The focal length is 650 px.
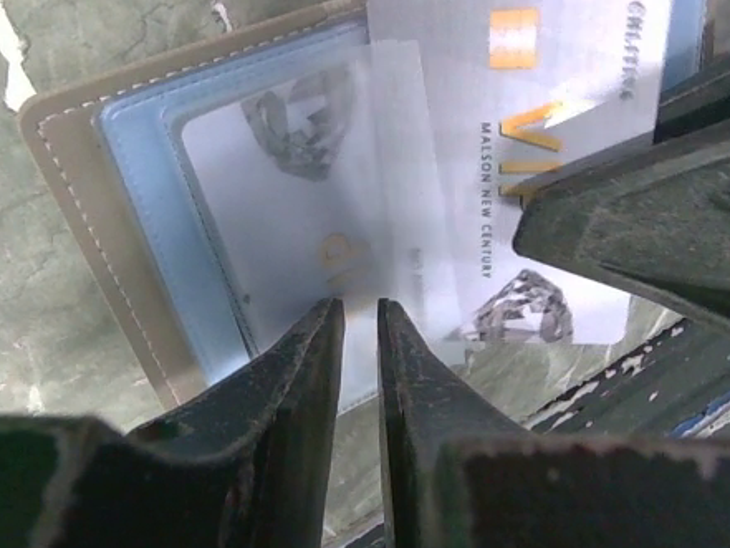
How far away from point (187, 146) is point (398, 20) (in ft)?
0.150

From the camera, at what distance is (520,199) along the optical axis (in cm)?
13.7

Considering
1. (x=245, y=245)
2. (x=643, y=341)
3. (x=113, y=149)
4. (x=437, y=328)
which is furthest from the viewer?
(x=643, y=341)

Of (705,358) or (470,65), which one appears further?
(705,358)

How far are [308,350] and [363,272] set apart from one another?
0.038m

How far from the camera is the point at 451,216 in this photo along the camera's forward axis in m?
0.143

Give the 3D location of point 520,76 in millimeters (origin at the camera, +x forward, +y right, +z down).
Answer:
(123, 30, -38)

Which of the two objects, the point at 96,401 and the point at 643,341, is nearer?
the point at 96,401

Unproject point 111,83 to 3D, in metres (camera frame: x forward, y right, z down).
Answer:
(0.113, -0.044, -0.033)

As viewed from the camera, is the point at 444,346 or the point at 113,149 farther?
the point at 444,346

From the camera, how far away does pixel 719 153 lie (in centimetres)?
10.4

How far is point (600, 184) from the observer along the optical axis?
11.3 cm

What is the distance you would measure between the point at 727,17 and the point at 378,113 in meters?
0.116

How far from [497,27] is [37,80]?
3.28 inches

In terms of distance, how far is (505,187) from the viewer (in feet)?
0.449

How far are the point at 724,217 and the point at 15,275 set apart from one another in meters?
0.132

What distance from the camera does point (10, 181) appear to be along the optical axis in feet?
0.386

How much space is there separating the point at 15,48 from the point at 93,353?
0.211ft

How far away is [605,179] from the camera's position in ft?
0.372

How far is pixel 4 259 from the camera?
12.4 cm

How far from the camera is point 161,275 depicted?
0.430 ft

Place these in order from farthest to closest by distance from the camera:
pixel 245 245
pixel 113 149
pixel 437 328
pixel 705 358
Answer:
pixel 705 358 → pixel 437 328 → pixel 245 245 → pixel 113 149

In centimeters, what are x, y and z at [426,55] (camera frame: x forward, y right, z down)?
(12.3, 1.2, -4.2)
